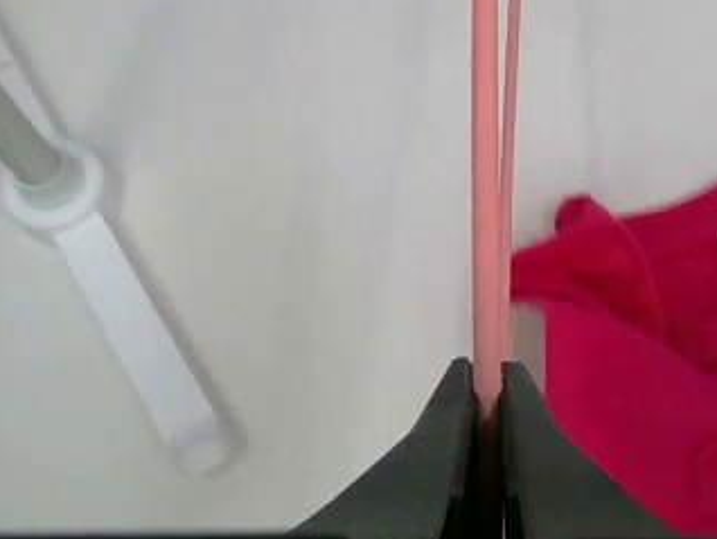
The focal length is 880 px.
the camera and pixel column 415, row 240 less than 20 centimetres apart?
no
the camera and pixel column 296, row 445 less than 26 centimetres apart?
no
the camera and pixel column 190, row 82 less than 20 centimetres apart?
no
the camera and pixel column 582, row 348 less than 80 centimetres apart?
yes
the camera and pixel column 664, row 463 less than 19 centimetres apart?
no
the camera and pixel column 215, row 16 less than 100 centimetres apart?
yes
